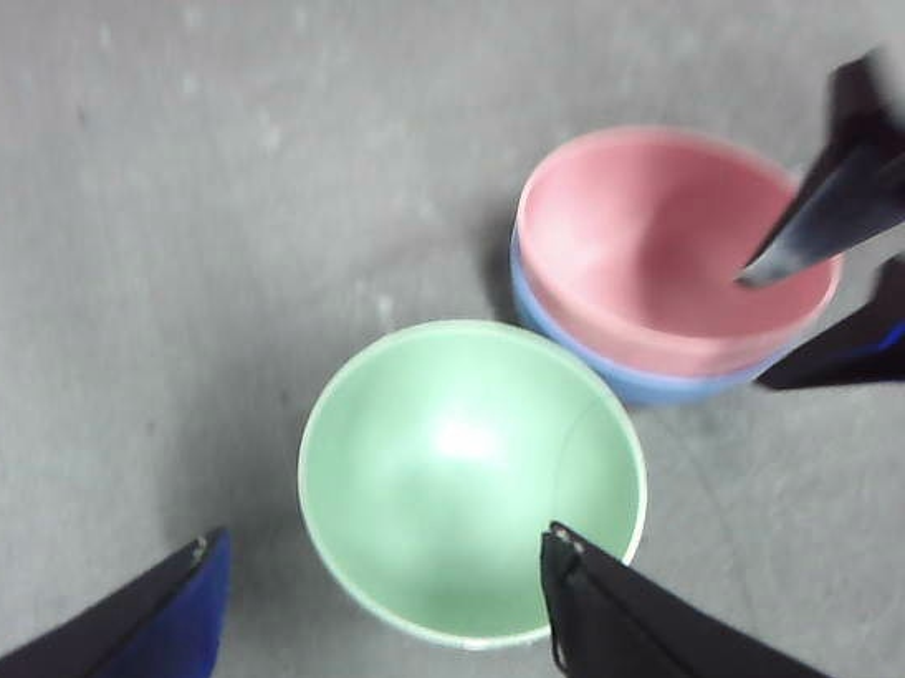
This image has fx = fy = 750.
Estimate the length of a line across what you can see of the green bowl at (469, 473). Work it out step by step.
True size: about 14.7 cm
Edges: (344, 591), (589, 371)
Size in the image = sqrt((589 - 344)^2 + (591 - 371)^2) = 329 px
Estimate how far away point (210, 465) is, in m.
0.404
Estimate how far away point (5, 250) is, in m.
0.466
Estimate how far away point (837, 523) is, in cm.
39.0
